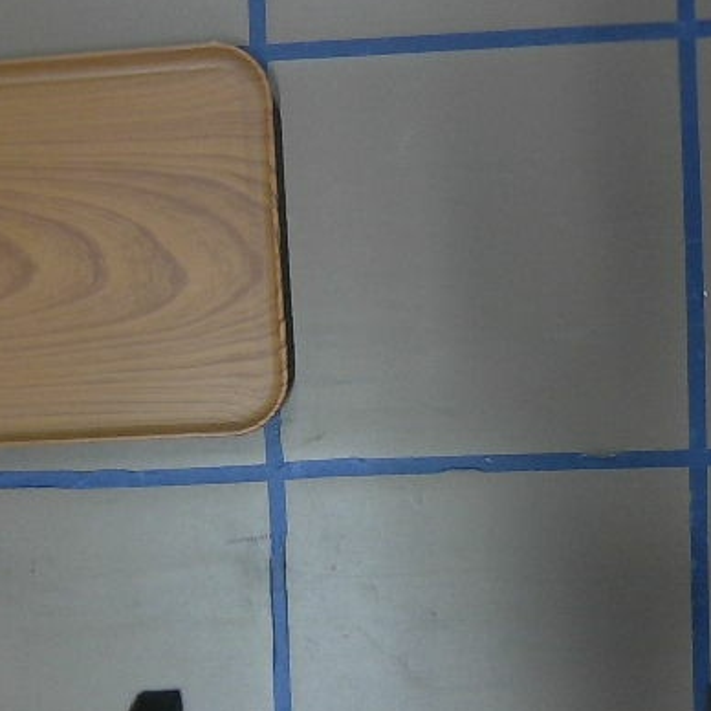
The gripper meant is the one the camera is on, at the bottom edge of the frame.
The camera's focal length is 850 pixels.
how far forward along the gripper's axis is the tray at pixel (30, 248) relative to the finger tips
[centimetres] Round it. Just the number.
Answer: 35
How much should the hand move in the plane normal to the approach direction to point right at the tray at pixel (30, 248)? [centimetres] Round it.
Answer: left by 21, up by 11
